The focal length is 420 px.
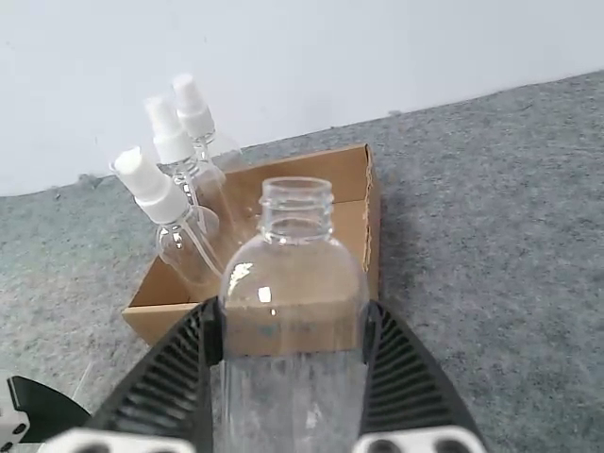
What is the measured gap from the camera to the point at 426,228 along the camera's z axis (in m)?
0.32

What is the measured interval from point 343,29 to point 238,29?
0.11 m

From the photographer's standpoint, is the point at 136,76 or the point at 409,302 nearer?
the point at 409,302

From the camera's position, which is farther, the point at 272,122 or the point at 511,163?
the point at 272,122

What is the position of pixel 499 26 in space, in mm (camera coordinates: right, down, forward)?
(173, -184, 392)

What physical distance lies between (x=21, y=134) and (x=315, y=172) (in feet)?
1.41

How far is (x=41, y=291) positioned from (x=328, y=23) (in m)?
0.38

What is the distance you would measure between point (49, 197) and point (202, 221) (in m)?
0.44

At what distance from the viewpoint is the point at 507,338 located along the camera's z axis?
0.786 feet

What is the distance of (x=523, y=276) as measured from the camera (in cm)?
26.5

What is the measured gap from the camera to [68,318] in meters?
0.38

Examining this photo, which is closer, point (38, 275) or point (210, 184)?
point (210, 184)

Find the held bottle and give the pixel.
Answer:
(293, 273)

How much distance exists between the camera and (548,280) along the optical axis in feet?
0.84

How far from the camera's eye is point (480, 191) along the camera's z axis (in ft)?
1.09

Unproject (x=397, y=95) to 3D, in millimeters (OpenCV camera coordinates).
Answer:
(91, -138, 447)

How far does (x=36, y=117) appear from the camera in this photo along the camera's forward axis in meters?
0.53

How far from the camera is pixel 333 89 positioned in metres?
0.45
